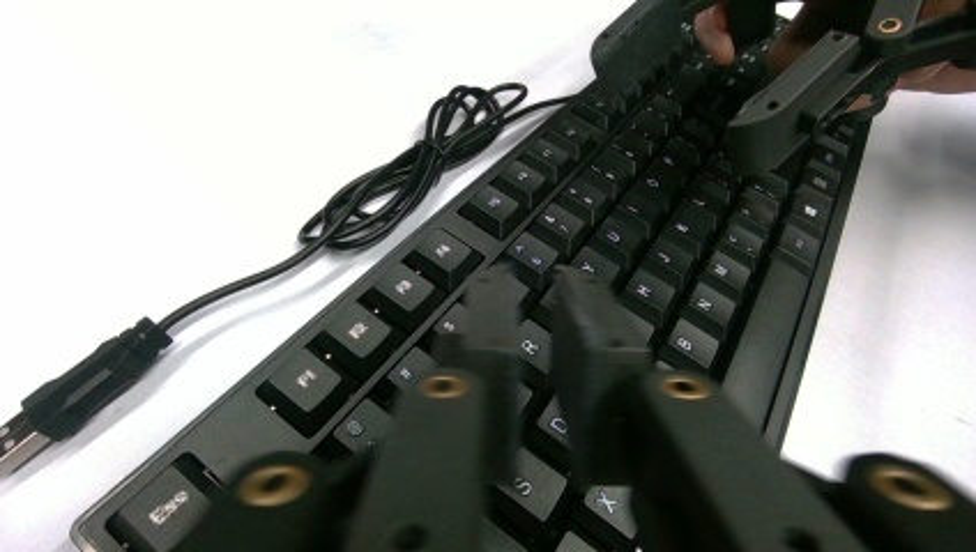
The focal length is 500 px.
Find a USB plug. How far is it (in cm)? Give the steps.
Location: (65, 401)
Edges: (63, 376), (91, 416)
Size in the image = √((91 - 63)² + (416 - 376)²) = 49 px
True size ≈ 1.3 cm
Distance from the camera = focal length · true size / size in the image = 500 · 1.3 / 49 = 13.3 cm
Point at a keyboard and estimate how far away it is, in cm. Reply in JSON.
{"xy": [615, 198], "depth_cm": 19.3}
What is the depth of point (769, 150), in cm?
16.1
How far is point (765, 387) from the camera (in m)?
0.151
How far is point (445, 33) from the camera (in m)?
0.288
